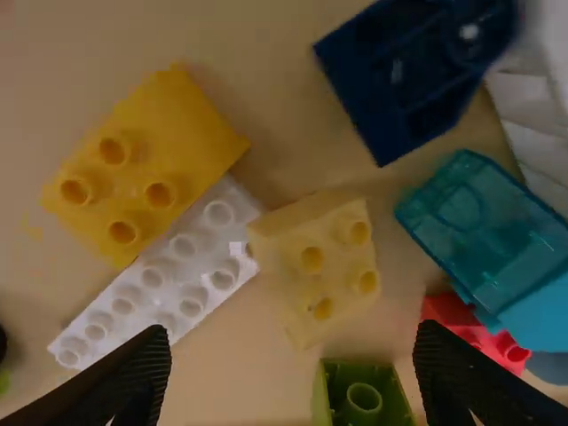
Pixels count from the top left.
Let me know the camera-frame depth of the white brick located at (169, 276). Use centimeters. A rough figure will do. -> 12 cm
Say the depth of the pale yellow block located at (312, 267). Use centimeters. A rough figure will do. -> 10 cm
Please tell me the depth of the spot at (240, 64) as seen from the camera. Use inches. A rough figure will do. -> 4 in
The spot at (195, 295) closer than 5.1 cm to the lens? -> nope
